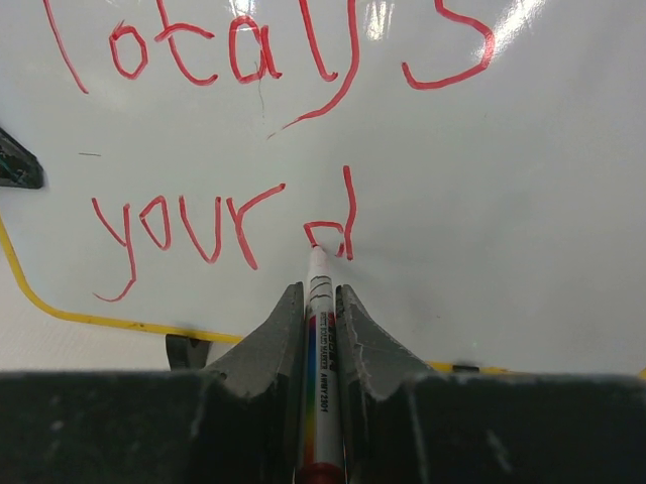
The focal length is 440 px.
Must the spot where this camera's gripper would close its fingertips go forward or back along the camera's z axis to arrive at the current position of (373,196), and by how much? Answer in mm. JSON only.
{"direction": "forward", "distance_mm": 44}

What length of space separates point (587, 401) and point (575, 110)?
0.163m

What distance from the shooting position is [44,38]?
186mm

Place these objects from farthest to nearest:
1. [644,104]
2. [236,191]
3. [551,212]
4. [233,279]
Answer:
[233,279]
[236,191]
[551,212]
[644,104]

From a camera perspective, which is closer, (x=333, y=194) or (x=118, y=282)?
(x=333, y=194)

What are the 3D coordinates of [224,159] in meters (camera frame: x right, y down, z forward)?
(-0.045, -0.037, 0.198)

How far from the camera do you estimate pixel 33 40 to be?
18.7 centimetres

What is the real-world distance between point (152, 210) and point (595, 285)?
0.213 m

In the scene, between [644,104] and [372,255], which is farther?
[372,255]

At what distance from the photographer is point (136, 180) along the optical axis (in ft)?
0.698

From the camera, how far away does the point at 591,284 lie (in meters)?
0.196

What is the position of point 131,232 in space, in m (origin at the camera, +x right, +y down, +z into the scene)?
(-0.100, -0.005, 0.228)

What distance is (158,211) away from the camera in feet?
0.719

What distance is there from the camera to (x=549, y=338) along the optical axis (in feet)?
0.699

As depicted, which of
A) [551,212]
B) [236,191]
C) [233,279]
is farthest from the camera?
[233,279]

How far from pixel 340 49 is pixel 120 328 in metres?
0.221

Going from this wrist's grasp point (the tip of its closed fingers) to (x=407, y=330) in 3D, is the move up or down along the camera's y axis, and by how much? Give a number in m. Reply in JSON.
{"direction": "down", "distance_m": 0.029}

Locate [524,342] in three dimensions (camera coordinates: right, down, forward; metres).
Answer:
(0.101, 0.050, 0.217)

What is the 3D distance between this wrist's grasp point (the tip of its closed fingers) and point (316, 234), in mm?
63

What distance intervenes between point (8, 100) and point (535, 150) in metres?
0.236

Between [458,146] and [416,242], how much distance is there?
48 millimetres

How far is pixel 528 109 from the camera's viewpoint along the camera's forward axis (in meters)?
0.165

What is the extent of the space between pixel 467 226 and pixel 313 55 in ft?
0.318

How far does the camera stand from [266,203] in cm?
20.5

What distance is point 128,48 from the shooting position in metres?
0.181

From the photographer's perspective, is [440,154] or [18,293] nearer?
[440,154]

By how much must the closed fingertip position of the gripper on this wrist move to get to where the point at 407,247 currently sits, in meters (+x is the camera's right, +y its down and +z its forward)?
(0.040, -0.015, 0.054)
